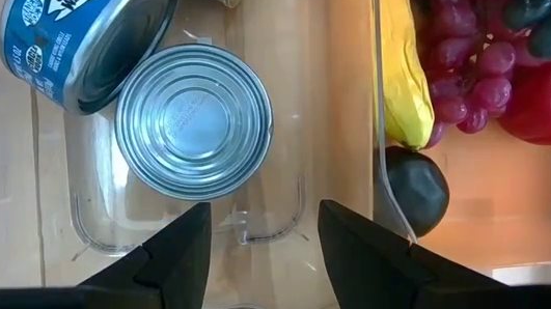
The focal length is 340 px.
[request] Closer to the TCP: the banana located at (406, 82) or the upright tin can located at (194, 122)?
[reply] My pick is the upright tin can.
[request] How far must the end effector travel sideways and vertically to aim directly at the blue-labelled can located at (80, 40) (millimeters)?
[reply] Slide 69mm to the left and 55mm up.
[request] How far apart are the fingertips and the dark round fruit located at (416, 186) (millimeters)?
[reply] 110mm.
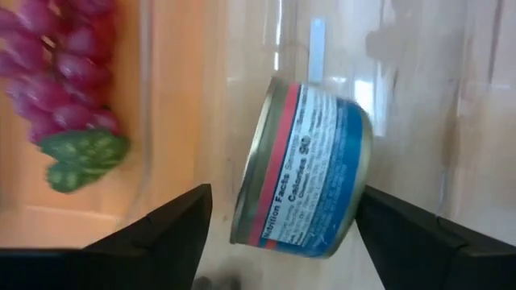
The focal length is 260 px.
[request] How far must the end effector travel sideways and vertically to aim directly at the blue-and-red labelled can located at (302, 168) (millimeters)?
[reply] Slide 5mm to the right and 17mm up.
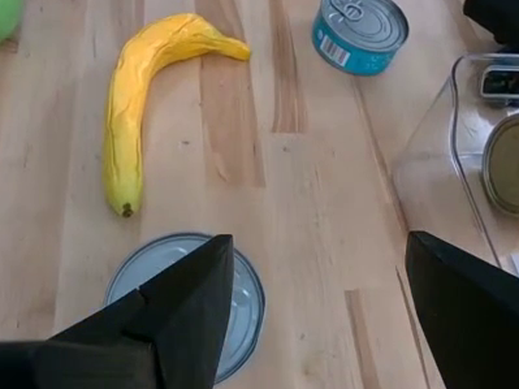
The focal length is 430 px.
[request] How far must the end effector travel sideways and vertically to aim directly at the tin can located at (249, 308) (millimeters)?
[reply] Slide 33mm to the left and 93mm down.
